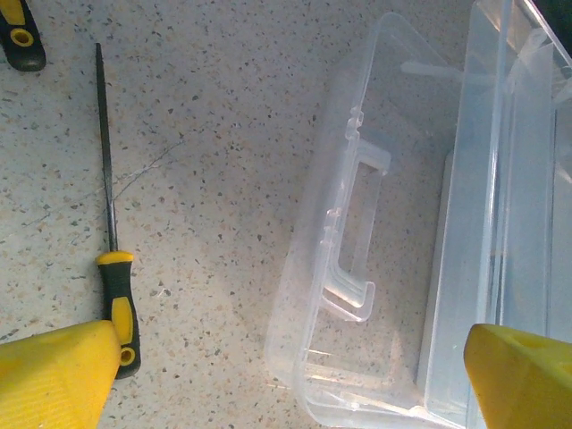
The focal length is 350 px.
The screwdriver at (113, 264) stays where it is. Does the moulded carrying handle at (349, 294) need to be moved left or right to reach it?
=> Left.
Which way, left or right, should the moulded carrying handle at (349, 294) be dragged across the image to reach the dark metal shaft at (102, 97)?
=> Left.
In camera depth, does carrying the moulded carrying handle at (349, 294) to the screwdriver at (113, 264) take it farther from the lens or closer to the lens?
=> Closer.
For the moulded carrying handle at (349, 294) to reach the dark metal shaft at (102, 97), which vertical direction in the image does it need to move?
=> Up.
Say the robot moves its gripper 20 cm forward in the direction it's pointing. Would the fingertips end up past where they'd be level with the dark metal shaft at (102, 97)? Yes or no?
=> Yes.
